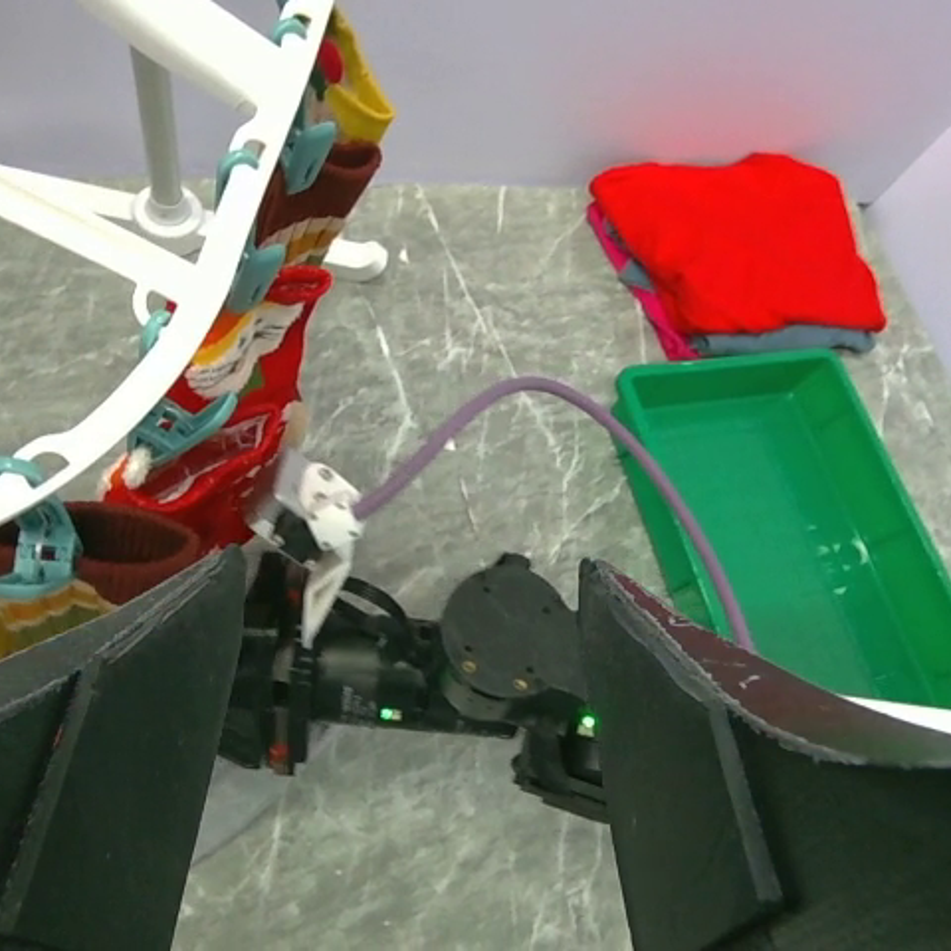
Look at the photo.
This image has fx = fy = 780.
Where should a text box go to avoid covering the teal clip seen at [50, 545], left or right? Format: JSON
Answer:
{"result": "right"}
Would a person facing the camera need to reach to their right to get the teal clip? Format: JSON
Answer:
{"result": "yes"}
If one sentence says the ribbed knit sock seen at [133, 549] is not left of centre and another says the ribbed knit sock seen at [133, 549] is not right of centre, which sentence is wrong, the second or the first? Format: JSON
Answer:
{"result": "the first"}
